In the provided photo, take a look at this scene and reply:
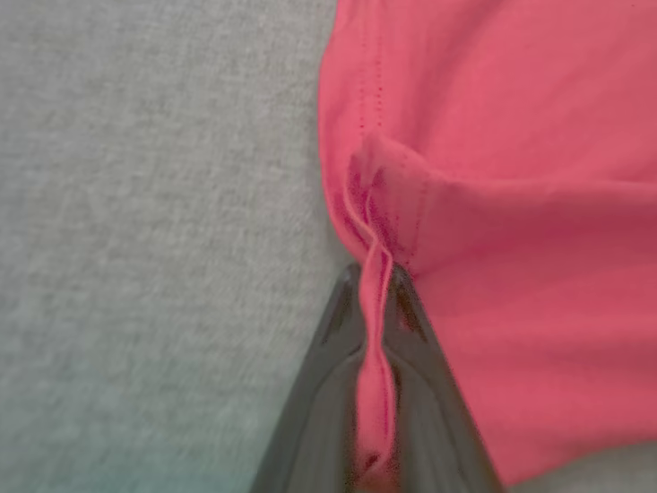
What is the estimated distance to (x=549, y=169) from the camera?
119 millimetres

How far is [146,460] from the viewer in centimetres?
8.5

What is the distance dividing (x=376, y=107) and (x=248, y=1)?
61 mm

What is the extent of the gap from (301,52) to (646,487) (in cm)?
14.5

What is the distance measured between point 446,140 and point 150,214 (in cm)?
8.0

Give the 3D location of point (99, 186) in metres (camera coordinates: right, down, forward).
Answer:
(-0.053, -0.014, 0.107)

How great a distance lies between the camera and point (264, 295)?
0.327ft

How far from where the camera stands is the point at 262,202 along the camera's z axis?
0.109m

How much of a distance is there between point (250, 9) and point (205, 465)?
0.421 ft

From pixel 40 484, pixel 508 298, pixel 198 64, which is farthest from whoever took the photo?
pixel 198 64

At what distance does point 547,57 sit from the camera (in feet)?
0.472

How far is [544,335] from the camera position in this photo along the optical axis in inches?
3.84

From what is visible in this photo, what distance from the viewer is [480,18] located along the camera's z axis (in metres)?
0.148

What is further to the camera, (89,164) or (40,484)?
(89,164)

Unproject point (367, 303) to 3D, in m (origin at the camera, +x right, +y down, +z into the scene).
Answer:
(0.008, 0.011, 0.088)

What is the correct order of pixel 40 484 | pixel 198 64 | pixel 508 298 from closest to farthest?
pixel 40 484, pixel 508 298, pixel 198 64

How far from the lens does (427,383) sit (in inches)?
2.78

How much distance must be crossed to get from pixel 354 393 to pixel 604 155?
0.107 m

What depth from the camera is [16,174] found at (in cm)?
10.6

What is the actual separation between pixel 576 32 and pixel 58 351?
18.5cm

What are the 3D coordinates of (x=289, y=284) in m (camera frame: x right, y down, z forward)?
(-0.009, 0.009, 0.101)

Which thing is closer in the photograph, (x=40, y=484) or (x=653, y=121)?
(x=40, y=484)

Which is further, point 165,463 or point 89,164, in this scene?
point 89,164
